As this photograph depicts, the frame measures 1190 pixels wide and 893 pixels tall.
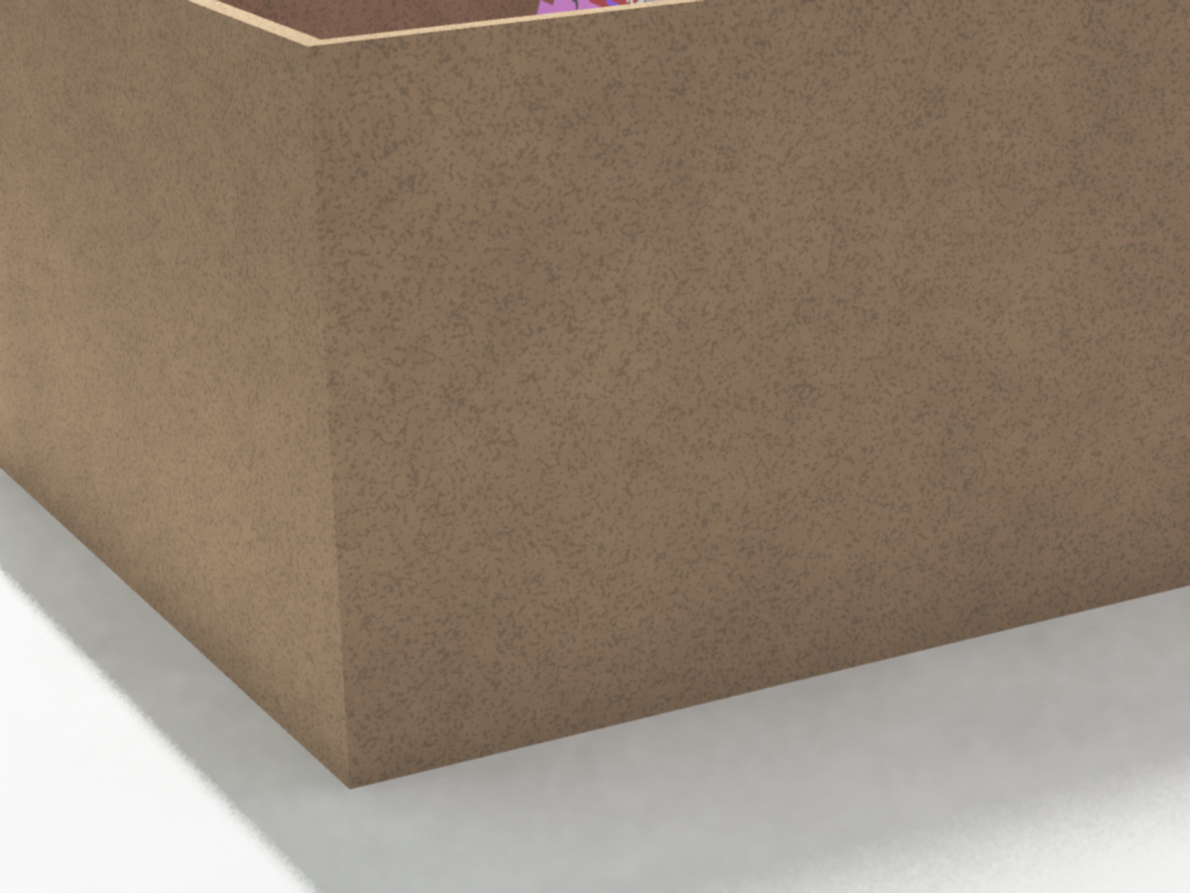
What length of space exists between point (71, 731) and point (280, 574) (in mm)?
86

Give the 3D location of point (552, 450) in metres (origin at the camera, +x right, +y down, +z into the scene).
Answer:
(-0.012, 0.001, 0.838)

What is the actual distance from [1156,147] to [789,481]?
16.5 cm

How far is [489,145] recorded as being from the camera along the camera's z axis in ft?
2.628

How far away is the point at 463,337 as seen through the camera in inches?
32.04

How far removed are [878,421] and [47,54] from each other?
31.6 cm

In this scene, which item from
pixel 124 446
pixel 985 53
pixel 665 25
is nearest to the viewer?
pixel 665 25

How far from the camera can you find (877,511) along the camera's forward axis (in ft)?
2.959

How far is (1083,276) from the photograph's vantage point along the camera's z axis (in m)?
0.916

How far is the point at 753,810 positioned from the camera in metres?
0.817

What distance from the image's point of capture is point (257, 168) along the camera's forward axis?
81.6 centimetres

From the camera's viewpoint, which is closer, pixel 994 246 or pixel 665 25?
pixel 665 25

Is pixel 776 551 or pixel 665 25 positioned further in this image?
pixel 776 551

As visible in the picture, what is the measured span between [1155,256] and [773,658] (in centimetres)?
18.3

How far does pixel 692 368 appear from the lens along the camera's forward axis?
854mm

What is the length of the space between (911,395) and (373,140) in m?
0.208

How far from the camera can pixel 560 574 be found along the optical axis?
85.1cm

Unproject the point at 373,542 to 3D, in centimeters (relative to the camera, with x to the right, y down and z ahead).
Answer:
(-6.4, 2.8, 81.8)

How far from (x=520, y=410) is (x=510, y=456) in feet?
0.046

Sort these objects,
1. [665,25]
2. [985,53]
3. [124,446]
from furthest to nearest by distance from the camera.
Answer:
[124,446]
[985,53]
[665,25]

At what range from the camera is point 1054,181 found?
90.0 centimetres

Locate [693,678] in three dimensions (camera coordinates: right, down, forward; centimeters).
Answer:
(3.1, 7.2, 88.5)
